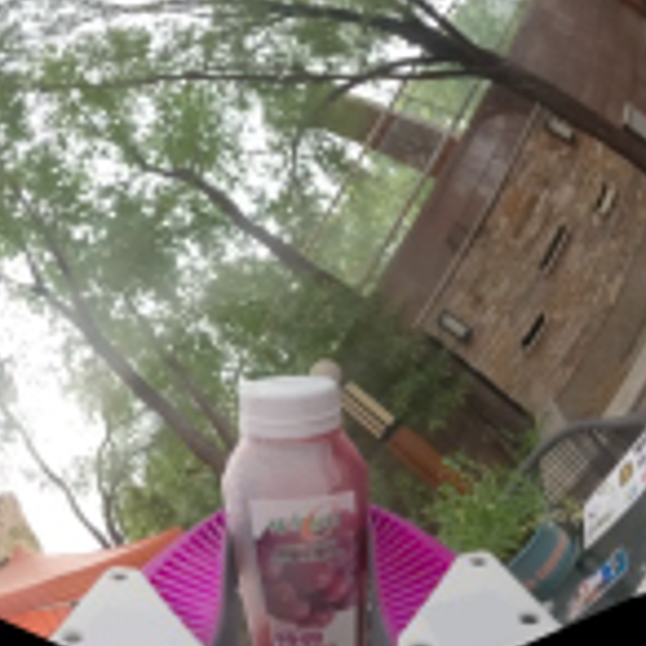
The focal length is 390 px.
Prompt: What distance separates the brown building at pixel column 550, row 219 from the camera in metres? A rough figure will do. Just the number.
Response: 2.8

Prompt: distance from camera to point column 533, row 86 in metres? A rough figure will do. Just the number.
Response: 2.8

Prompt: How far from the camera would you say point column 572, row 365 is in metres? A rough figure will do. Just the number.
Response: 2.7

Prompt: Tell me the distance from the viewpoint to point column 444, row 59. Report lengths in metres. A rough figure will do. Just the number.
Response: 3.1

